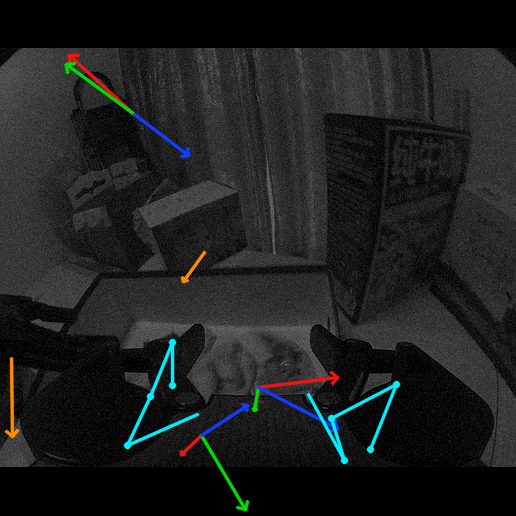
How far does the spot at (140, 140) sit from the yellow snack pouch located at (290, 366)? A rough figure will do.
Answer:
1881 mm
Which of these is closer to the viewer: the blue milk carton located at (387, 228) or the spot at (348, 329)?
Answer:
the blue milk carton located at (387, 228)
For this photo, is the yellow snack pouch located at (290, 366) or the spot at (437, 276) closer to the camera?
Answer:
the yellow snack pouch located at (290, 366)
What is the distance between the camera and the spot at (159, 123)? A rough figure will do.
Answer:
1308 mm
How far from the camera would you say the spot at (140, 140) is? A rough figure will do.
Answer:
1474 mm
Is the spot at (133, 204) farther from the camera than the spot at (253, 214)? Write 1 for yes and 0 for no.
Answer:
0
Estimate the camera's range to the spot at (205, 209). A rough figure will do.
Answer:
421 mm
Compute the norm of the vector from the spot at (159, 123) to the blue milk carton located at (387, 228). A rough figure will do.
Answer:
1639 mm
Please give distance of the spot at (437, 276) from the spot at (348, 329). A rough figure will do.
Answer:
187 mm
